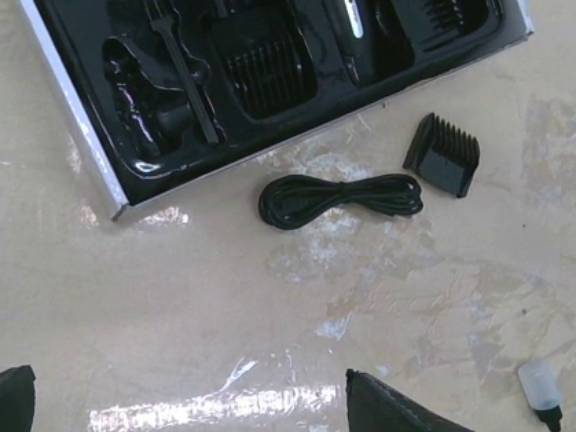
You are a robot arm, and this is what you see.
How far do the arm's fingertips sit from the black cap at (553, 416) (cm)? Something like 35.4 cm.
